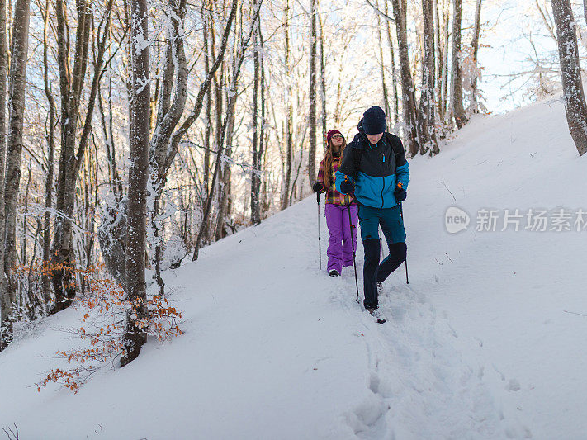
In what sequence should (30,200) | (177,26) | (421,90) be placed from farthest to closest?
(30,200) > (421,90) > (177,26)

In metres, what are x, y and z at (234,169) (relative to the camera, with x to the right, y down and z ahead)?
(-1.99, -1.72, 12.55)

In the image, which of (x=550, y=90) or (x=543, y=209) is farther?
(x=550, y=90)

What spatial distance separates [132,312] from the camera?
3719mm

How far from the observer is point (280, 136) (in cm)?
1851

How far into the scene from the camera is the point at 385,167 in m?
3.66

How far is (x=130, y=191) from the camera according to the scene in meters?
3.78

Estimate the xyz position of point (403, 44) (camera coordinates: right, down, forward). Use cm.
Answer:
(256, -409, 851)

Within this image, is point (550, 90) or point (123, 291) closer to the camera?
point (123, 291)

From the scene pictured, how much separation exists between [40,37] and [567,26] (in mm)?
12060

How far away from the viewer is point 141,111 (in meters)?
3.72

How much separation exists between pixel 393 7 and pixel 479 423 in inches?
337

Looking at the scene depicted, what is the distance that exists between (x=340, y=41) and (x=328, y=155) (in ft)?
41.2

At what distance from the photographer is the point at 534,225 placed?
4207 mm

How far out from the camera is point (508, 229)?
440 centimetres

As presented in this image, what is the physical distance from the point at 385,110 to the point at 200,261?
9902 millimetres

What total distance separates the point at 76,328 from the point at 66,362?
121 centimetres

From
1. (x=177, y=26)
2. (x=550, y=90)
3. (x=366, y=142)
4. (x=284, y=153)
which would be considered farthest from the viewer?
(x=284, y=153)

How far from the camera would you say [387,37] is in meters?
12.8

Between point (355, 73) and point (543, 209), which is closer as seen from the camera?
point (543, 209)

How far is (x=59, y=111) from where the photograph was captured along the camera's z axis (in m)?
8.88

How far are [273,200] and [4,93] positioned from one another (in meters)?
14.9

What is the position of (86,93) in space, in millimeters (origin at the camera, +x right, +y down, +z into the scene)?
(-6501, -3969, 11614)
